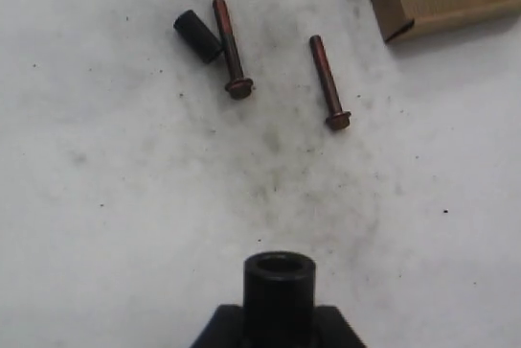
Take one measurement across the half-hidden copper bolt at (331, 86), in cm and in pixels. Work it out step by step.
True size ~ 6.7 cm
Edges: (323, 44), (340, 129)
Apparent size = sqrt((340 - 323)**2 + (129 - 44)**2) = 87 px
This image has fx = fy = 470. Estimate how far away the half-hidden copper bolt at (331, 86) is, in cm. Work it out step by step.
Depth = focal length * true size / apparent size = 470 * 6.7 / 87 = 36.2 cm
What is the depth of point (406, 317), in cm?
36.6
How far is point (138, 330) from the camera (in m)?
0.311
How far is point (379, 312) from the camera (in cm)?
36.0
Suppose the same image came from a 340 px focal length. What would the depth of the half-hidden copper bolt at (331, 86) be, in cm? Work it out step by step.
Depth = focal length * true size / apparent size = 340 * 6.7 / 87 = 26.2 cm
